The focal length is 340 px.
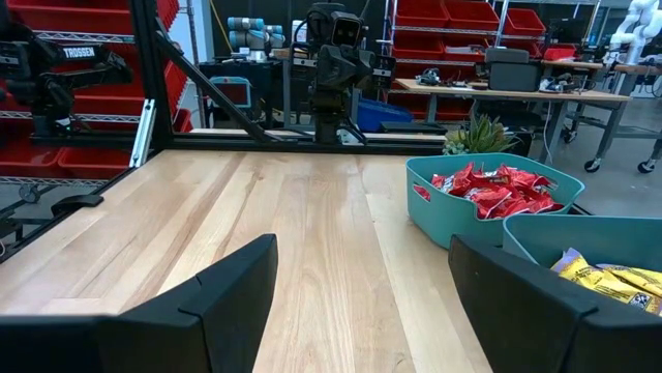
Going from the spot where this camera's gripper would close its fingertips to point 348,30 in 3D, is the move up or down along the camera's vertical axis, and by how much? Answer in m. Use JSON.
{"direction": "up", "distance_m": 0.282}

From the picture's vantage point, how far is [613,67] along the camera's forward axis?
9.521ft

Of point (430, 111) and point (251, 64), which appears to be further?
point (430, 111)

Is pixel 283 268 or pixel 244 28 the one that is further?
pixel 244 28

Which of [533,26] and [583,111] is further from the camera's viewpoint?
[583,111]

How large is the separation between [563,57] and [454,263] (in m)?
3.94

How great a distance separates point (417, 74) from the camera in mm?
3410

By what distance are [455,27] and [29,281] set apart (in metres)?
3.73

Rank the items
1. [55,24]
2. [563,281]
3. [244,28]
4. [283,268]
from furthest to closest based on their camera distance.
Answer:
1. [244,28]
2. [55,24]
3. [283,268]
4. [563,281]

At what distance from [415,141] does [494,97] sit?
2.36 m

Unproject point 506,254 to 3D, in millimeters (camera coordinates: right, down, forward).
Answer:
(46, 17, 88)

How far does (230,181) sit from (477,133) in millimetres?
441

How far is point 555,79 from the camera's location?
305.7 cm

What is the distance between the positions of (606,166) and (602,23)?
4.740 feet

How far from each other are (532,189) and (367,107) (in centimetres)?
258.2

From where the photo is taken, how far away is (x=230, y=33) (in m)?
2.98

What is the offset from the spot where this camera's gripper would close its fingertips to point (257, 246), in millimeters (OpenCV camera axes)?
(-32, -3, -15)

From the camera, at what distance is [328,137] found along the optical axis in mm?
743

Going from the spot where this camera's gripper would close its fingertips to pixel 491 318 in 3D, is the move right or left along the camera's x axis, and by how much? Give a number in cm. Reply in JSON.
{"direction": "right", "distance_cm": 2.9}

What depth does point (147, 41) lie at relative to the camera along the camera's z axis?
645mm

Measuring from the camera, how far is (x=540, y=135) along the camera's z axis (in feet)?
10.66

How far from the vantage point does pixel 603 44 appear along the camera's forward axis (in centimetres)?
328.6

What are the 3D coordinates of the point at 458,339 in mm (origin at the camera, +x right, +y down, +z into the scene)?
(110, 131, 291)

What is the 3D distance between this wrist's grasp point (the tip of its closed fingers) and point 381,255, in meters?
0.30

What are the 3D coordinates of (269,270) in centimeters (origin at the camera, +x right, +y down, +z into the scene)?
(-1.8, 2.3, 9.6)

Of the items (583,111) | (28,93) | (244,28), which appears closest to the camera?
(28,93)

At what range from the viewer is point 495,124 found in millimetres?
585
